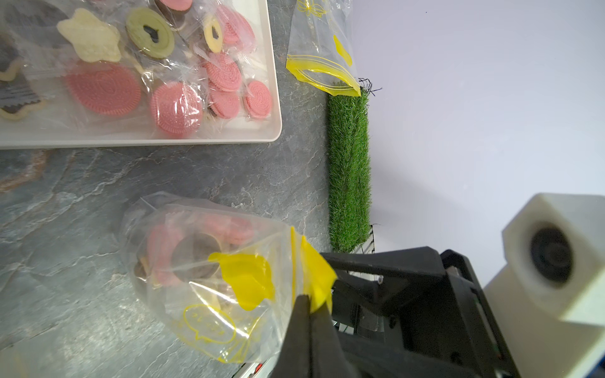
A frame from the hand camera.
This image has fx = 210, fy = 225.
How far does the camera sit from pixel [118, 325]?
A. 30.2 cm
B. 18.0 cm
B

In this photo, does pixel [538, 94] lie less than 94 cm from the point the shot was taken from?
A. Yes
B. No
A

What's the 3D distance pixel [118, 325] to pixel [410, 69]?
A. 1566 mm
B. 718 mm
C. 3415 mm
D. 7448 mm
B

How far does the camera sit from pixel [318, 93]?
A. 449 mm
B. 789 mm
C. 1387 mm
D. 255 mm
A

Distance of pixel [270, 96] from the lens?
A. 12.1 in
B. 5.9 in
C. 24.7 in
A

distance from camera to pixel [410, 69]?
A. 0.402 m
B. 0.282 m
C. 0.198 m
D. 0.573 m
D

